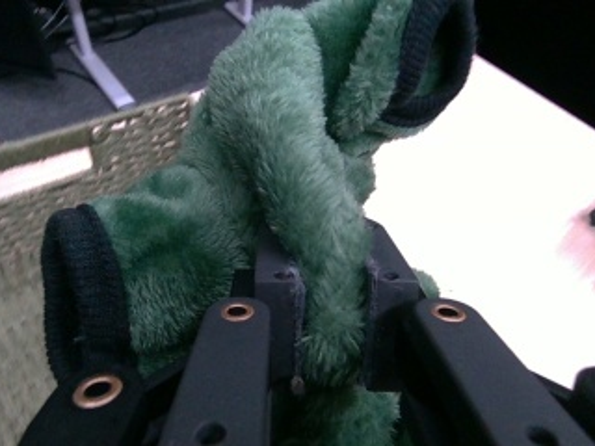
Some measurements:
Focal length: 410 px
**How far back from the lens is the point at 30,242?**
Maybe 0.339 metres.

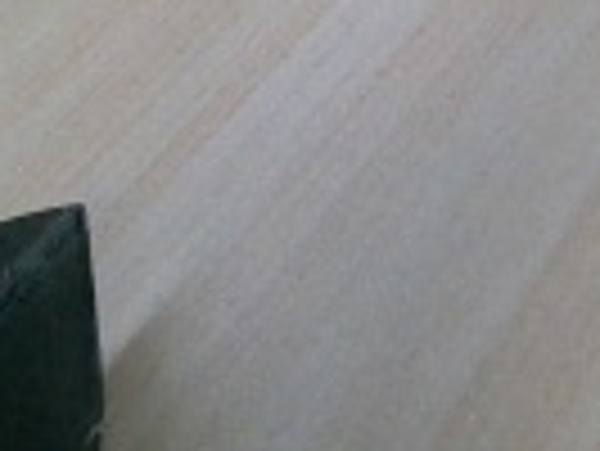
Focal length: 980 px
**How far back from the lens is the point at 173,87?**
Maybe 0.125 metres.

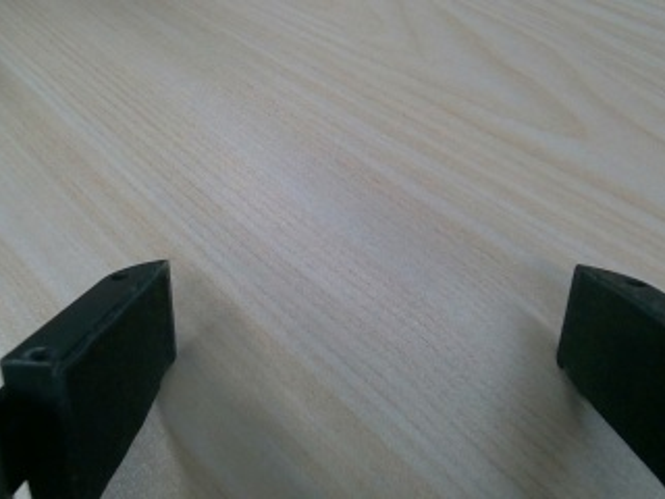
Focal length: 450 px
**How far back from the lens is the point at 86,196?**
Maybe 0.121 metres.

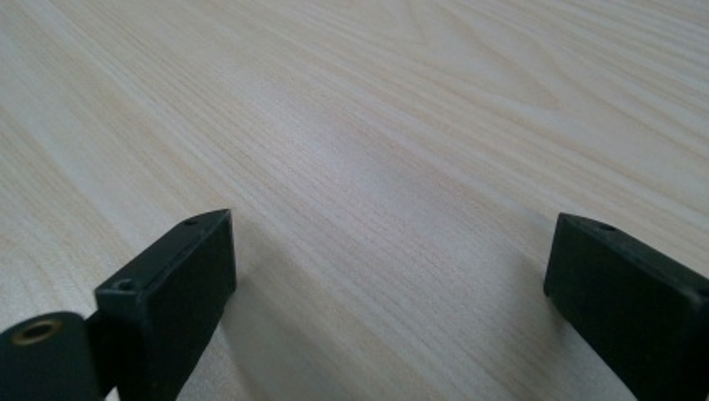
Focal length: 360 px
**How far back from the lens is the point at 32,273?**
Maybe 0.103 metres.

